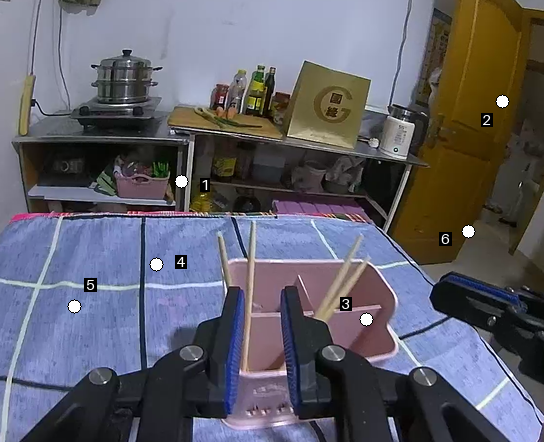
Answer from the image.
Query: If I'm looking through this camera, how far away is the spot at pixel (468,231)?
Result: 1.90 m from the camera.
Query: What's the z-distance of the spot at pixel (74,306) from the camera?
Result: Around 0.31 m.
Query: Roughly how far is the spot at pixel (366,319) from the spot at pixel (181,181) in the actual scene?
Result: 1.01 m
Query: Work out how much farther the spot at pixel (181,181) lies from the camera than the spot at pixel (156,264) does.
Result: 0.72 m behind.
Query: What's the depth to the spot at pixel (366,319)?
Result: It's roughly 0.26 m from the lens.
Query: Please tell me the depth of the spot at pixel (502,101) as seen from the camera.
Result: 1.34 m or so.
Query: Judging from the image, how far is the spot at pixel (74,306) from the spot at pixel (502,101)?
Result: Close to 2.16 m.
